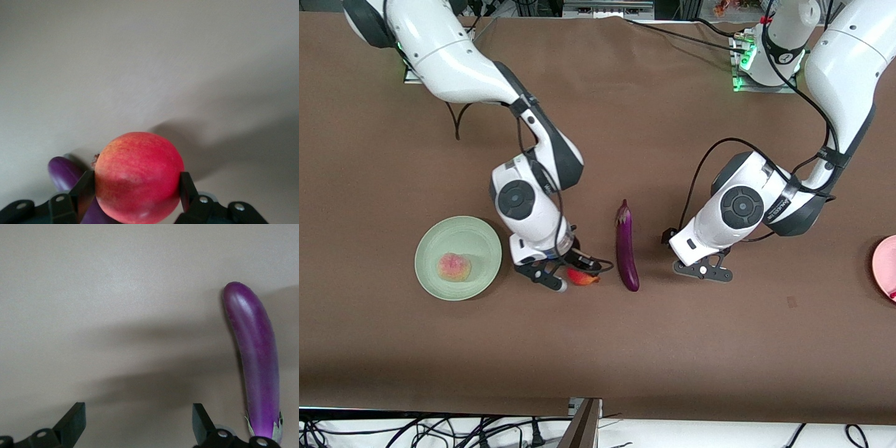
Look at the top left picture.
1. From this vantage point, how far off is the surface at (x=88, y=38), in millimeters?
235 millimeters
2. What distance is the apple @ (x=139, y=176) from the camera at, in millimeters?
131 millimeters
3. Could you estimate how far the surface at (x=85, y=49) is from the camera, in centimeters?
23.9 centimeters
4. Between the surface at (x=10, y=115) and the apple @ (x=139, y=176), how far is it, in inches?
10.8 inches
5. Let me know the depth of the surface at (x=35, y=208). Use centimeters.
10.7 centimeters
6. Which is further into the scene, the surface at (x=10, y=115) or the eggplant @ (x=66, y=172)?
the surface at (x=10, y=115)
